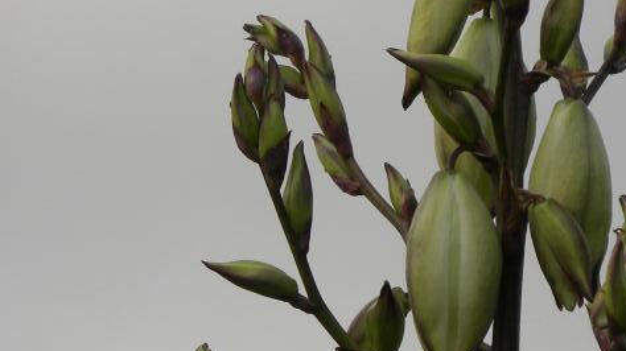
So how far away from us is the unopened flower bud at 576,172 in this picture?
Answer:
It's 561 mm away.
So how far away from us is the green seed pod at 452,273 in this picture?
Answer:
It's 539 mm away.
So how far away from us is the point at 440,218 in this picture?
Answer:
It's 544 mm away.
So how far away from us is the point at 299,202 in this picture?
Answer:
It's 574 mm away.
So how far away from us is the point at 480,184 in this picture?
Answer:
It's 563 mm away.
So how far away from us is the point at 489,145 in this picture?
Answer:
It's 558 mm away.
